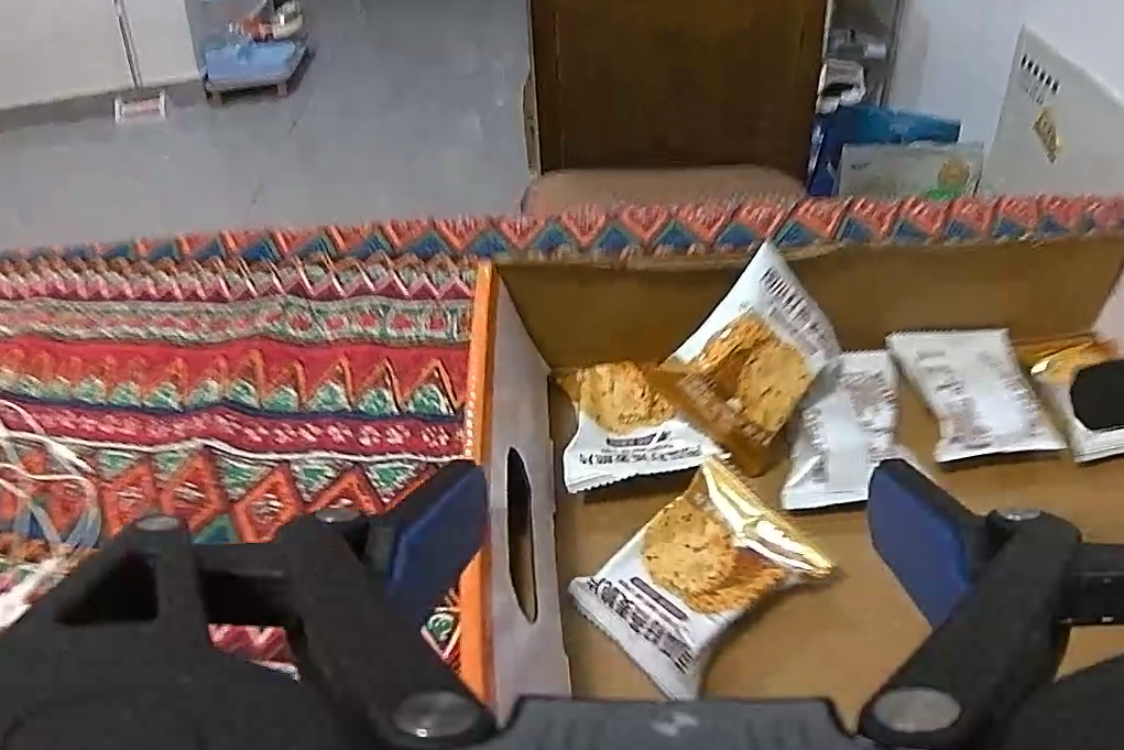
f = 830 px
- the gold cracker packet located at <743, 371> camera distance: 12.8 in
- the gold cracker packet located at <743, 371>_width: 2.0 in
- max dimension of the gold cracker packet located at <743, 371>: 2.9 in
